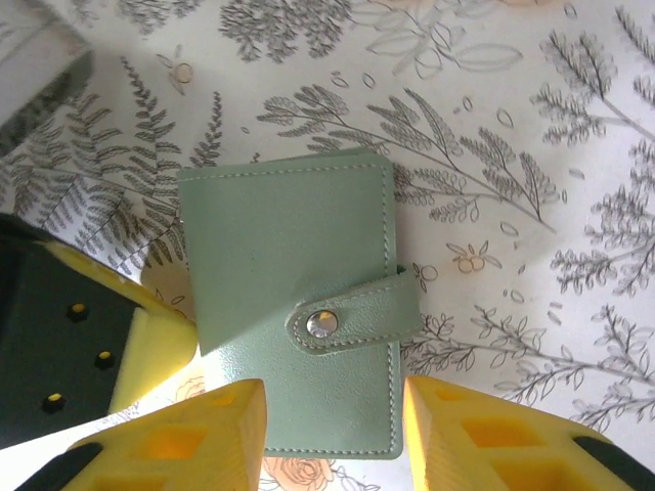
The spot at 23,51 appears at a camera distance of 10.3 centimetres.
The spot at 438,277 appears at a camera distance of 14.3 centimetres.
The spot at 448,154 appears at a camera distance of 13.7 centimetres.
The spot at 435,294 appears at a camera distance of 14.4 centimetres.
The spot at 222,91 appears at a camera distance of 15.2 centimetres.
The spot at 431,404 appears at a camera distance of 7.7 centimetres.
